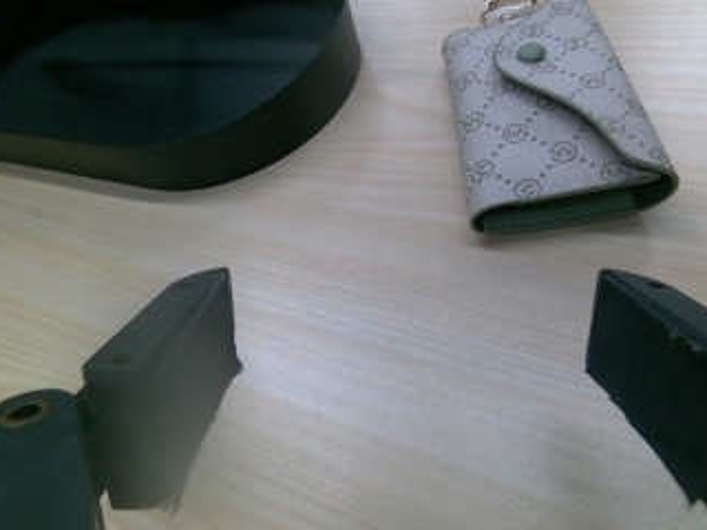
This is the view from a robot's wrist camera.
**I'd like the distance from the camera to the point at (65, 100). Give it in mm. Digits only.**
306

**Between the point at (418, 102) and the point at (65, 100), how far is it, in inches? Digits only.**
9.0

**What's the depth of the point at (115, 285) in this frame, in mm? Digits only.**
208

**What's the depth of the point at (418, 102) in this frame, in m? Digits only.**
0.221

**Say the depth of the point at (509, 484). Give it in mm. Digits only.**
129

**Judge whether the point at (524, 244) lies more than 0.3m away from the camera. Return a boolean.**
False

